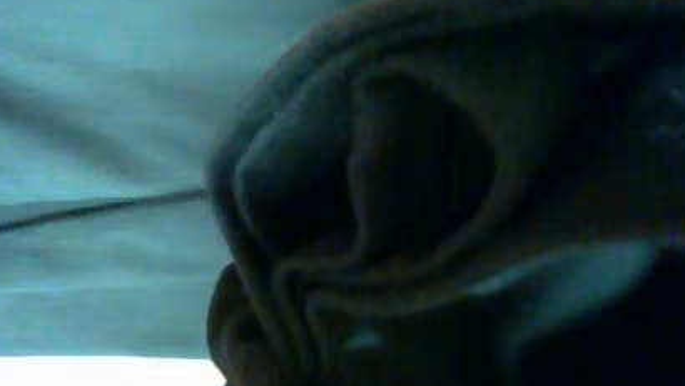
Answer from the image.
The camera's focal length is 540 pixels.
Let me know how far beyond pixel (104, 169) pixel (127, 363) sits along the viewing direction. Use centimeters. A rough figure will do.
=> ~6 centimeters
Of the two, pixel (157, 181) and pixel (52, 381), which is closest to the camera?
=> pixel (157, 181)
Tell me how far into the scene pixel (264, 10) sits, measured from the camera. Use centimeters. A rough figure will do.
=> ~16 centimeters
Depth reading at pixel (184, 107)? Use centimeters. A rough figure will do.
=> ~17 centimeters
